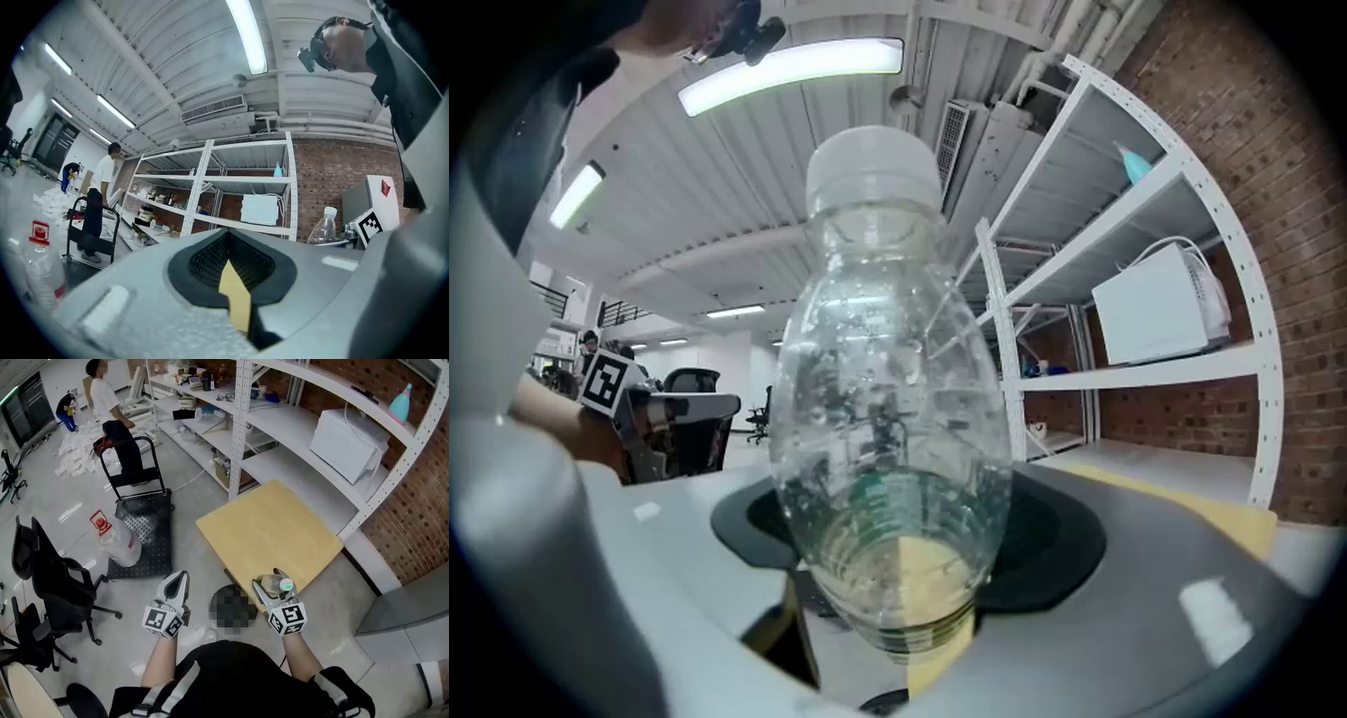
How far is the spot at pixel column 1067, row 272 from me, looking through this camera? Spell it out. sixty-five centimetres
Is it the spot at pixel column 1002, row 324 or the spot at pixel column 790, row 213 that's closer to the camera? the spot at pixel column 1002, row 324
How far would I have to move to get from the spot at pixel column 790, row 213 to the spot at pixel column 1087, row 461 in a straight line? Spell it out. three hundred seven centimetres
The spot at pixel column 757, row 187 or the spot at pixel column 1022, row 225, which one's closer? the spot at pixel column 1022, row 225
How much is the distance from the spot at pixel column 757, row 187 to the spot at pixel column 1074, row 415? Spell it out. three hundred twenty-three centimetres
